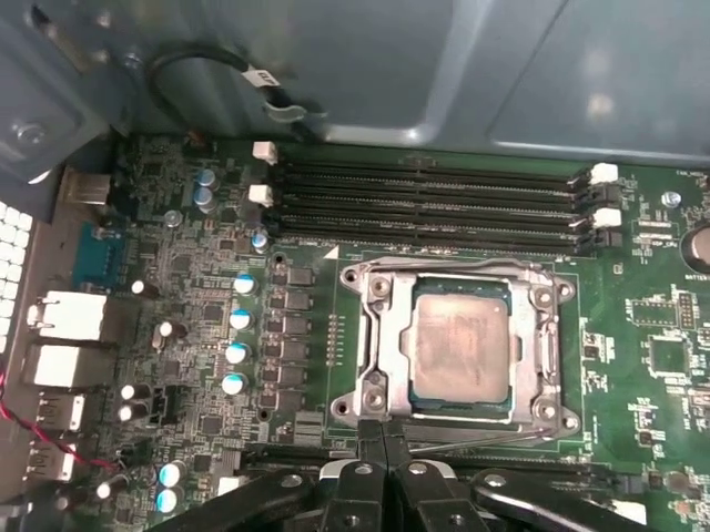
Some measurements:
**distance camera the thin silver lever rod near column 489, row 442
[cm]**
~18 cm

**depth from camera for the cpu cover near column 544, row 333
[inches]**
~7 in

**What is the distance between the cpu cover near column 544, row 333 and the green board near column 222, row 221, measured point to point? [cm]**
~15 cm

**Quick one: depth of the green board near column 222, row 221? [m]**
~0.20 m

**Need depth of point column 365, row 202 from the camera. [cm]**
~20 cm

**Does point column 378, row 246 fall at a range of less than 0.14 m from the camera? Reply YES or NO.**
NO

